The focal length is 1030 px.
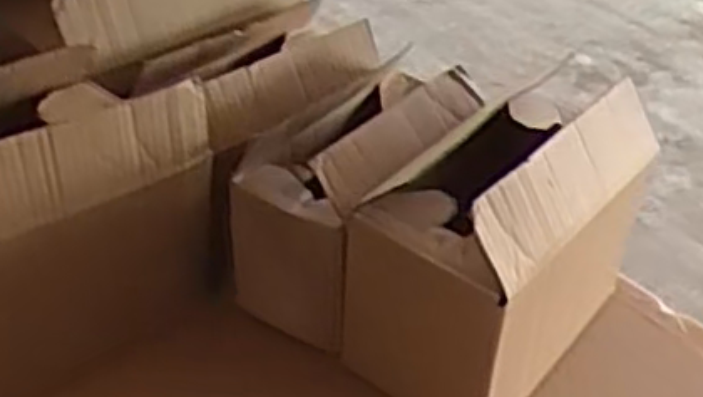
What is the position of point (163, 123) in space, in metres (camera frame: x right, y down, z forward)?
(-0.129, -0.052, 0.725)

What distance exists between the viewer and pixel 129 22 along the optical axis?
848 millimetres

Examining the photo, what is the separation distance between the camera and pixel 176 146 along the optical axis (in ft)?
2.44

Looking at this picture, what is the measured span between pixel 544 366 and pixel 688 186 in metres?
1.64

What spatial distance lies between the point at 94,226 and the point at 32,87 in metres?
0.12

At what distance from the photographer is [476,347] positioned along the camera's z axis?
70.8cm

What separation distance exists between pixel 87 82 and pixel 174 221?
0.471ft

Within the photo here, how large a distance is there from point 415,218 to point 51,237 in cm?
24.7

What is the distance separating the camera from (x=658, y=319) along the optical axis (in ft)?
2.89

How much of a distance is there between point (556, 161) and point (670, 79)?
7.167 ft

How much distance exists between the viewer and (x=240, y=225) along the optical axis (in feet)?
2.65

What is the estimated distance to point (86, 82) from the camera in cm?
82.1

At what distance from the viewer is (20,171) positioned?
2.230ft

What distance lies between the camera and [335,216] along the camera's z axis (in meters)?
0.77

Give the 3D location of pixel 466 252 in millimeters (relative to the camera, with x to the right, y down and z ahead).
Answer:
(78, 36, 696)

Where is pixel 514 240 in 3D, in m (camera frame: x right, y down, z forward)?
(0.109, 0.028, 0.684)

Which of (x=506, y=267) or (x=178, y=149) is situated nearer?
(x=506, y=267)

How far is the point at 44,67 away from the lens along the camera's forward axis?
0.77m

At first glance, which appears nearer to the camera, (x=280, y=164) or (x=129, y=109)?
(x=129, y=109)

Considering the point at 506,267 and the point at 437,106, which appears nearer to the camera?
the point at 506,267

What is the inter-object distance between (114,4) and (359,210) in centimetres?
27.7

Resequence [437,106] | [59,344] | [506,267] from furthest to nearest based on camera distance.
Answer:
[437,106], [59,344], [506,267]

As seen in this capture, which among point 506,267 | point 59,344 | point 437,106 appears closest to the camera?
point 506,267
